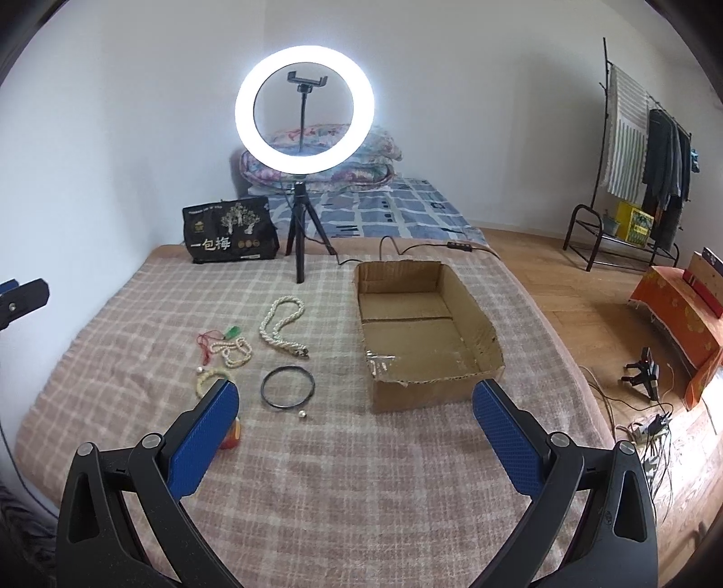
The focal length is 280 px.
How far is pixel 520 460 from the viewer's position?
0.206 ft

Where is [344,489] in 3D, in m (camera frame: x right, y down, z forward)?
(-0.011, 0.187, 0.231)

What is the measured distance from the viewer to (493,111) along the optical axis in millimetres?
1294

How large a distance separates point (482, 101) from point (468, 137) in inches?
11.15

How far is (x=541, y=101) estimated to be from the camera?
1.176m

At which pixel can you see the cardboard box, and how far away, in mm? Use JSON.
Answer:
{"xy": [425, 330], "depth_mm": 417}

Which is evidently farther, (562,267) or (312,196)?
(562,267)

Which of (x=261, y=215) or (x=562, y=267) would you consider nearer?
(x=261, y=215)

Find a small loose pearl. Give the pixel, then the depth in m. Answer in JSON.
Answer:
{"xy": [303, 414], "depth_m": 0.300}

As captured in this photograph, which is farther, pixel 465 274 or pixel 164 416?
pixel 465 274

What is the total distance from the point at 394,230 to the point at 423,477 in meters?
0.692

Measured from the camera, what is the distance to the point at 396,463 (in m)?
0.254

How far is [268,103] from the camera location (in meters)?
1.319

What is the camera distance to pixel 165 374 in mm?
332

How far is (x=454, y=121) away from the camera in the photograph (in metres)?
1.375

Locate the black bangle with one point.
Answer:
[287,388]

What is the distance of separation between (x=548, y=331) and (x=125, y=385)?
27.56 inches

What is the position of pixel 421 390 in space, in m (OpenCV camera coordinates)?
(0.069, 0.093, 0.275)

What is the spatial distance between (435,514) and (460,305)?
30.7 cm

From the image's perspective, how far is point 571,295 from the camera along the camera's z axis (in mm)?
1094
